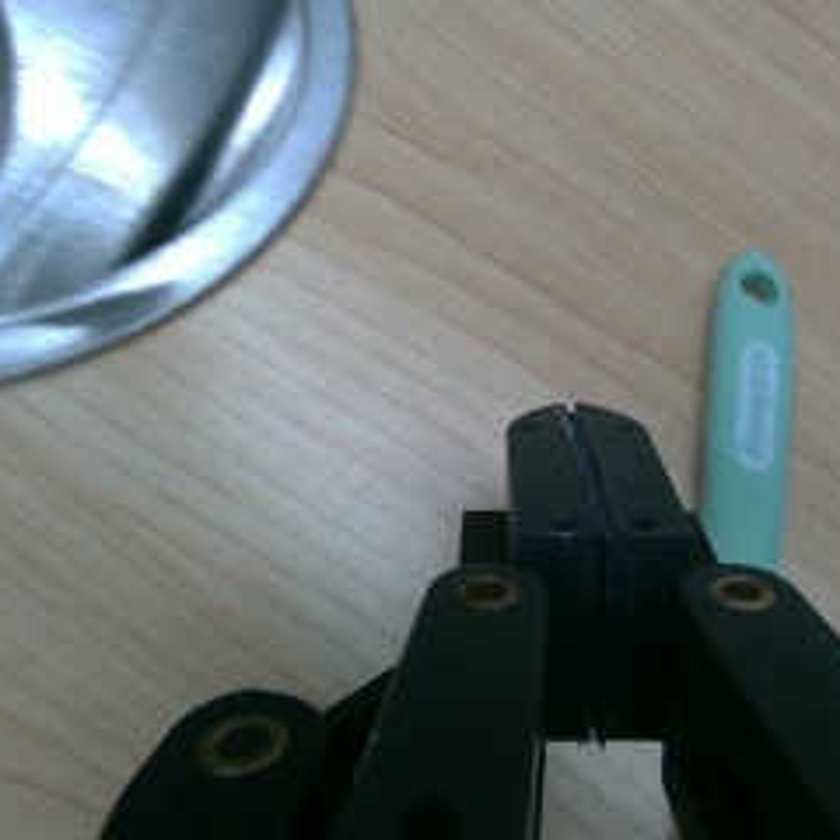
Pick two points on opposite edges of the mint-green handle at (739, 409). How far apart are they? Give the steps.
Physical size ≈ 1.5 cm
Edges: (705, 407), (789, 412)
Apparent size = sqrt((789 - 705)^2 + (412 - 407)^2) = 84 px
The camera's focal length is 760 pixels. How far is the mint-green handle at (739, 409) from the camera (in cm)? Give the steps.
Distance = focal length * physical size / apparent size = 760 * 1.5 / 84 = 13.6 cm
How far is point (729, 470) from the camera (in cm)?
13.0
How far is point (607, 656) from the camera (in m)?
0.075
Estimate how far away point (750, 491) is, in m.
0.129
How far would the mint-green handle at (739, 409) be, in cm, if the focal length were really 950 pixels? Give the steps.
Distance = focal length * physical size / apparent size = 950 * 1.5 / 84 = 17.0 cm
